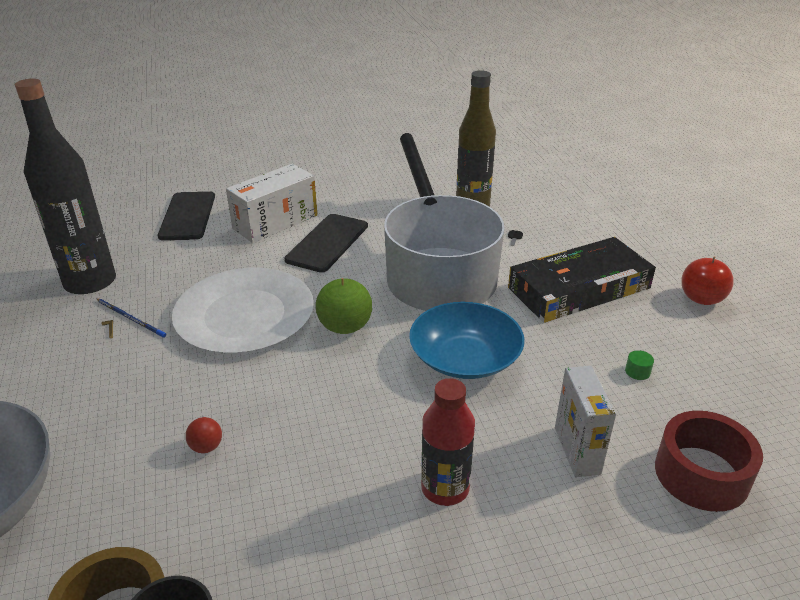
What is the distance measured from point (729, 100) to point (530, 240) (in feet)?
2.61

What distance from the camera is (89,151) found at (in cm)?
145.0

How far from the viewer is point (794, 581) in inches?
27.31

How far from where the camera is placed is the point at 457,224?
3.695ft

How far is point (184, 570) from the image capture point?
705mm

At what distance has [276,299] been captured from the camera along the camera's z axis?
1048 mm

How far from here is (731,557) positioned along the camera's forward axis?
0.71m

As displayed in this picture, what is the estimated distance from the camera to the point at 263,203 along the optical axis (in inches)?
45.41

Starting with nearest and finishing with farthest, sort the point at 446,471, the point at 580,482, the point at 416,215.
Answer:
1. the point at 446,471
2. the point at 580,482
3. the point at 416,215

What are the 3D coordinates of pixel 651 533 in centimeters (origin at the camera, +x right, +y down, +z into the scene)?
(25.3, 23.5, 73.7)

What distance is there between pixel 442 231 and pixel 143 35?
1.36 m

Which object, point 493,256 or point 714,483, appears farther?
point 493,256

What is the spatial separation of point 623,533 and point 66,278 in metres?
0.82

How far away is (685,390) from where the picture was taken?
90.2 centimetres

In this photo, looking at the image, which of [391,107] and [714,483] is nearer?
[714,483]

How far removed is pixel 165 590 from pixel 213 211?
0.79 metres

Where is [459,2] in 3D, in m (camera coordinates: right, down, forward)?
(0.188, -0.938, 2.307)
